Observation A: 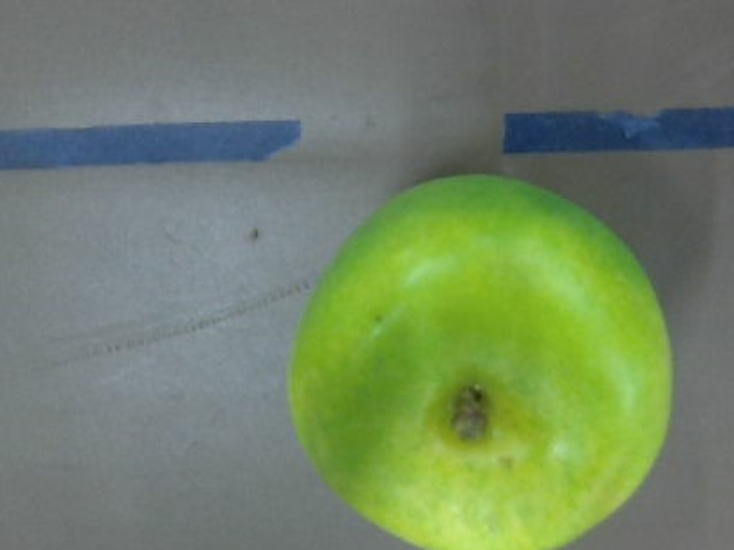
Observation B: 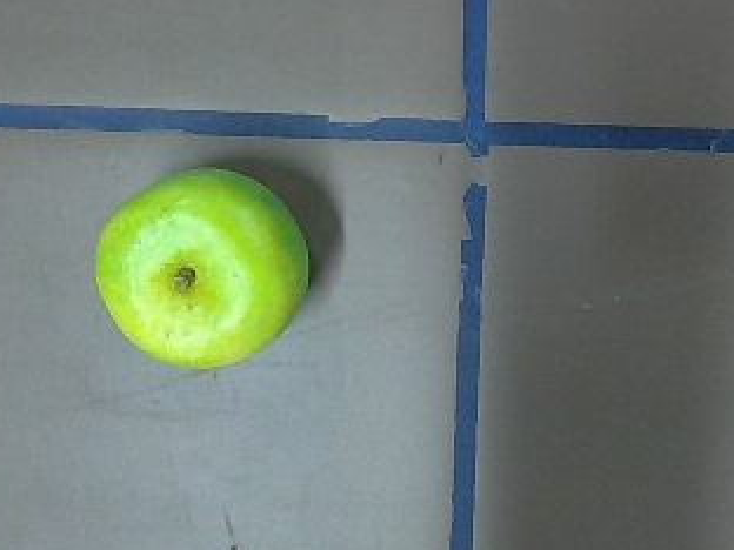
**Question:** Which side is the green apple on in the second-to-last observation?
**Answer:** right

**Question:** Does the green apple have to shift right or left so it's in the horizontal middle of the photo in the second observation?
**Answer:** right

